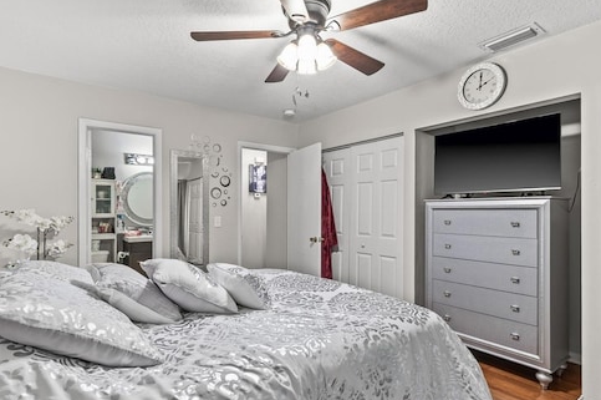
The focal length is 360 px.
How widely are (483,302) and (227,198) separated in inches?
109

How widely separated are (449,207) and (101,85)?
3.38 m

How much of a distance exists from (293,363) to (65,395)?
639mm

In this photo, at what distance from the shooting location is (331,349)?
130 centimetres

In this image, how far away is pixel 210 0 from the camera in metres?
2.11

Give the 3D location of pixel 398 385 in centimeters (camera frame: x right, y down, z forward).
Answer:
(39, 73, 141)

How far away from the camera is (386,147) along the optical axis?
381 cm

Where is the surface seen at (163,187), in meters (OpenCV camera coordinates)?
(-1.42, -0.12, 3.76)

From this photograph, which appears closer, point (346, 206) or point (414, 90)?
point (414, 90)

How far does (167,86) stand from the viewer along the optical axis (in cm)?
349

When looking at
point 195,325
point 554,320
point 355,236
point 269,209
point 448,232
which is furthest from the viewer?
point 269,209

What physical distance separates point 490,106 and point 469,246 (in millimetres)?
1141

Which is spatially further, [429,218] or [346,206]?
[346,206]

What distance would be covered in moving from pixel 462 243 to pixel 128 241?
3.31 metres

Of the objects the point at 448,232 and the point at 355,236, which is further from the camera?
the point at 355,236

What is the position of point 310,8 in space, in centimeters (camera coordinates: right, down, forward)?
(5, -104, 203)

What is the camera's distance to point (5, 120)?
303 cm

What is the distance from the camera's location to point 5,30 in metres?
2.42

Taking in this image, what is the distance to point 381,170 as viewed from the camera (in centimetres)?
385

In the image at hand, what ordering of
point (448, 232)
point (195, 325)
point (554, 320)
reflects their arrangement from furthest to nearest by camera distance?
point (448, 232)
point (554, 320)
point (195, 325)

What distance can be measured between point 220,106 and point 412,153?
212 centimetres

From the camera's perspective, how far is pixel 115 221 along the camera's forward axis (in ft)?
12.5

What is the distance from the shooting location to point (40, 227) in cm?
291
